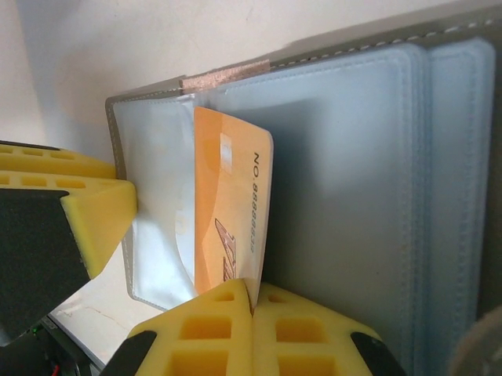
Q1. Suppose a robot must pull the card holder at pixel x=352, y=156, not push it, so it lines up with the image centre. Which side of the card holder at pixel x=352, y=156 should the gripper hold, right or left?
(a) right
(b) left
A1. (b) left

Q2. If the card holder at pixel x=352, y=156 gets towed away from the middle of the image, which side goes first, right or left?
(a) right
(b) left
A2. (a) right

